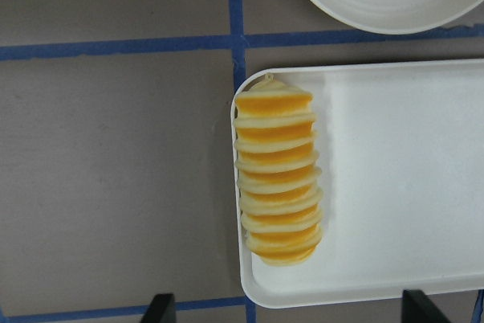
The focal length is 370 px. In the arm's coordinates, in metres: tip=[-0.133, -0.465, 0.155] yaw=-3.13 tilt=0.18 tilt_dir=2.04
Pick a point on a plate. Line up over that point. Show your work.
Plate: pixel (414, 141)
Spot straight below the gripper: (260, 197)
Error right in the picture ≈ 0.136 m
Error up in the picture ≈ 0.029 m
Picture right, in the arm's axes = (cos(yaw), sin(yaw)) = (cos(-3.13), sin(-3.13)) = (-1.000, -0.012)
Picture up, in the arm's axes = (-sin(yaw), cos(yaw)) = (0.012, -1.000)
Move = error right · picture right + error up · picture up = 0.136 · (-1.000, -0.012) + 0.029 · (0.012, -1.000) = (-0.136, -0.031) m
Goal = tip + move = (-0.133, -0.465) + (-0.136, -0.031) = (-0.269, -0.496) m
Distance to move = √((-0.136)² + (-0.031)²) = 0.139 m
Lined up before moving (within 0.02 m)? 0.139 ≥ 0.02, so no
